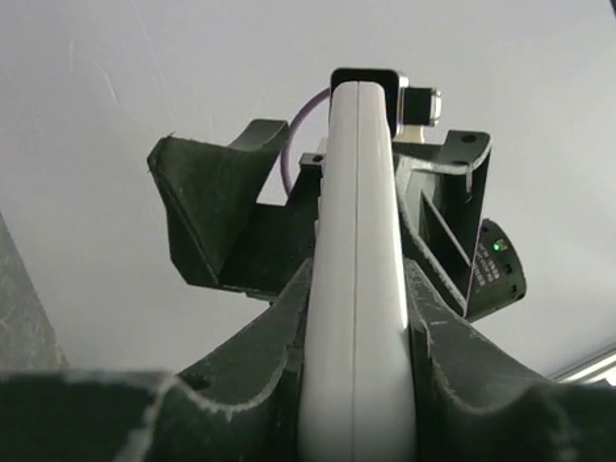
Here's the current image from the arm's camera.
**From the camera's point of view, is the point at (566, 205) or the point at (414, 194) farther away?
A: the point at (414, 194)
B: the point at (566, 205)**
B

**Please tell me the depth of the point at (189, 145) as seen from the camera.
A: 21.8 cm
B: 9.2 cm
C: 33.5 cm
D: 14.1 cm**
A

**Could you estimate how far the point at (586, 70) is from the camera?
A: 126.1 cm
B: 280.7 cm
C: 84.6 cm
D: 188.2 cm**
C

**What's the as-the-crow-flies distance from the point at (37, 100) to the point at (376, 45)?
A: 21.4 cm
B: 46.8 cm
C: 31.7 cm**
B

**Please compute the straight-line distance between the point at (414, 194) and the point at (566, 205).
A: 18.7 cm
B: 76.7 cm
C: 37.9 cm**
B

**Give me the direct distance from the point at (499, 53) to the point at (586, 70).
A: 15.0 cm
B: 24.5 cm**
A

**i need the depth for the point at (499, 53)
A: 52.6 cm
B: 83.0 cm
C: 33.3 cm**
B

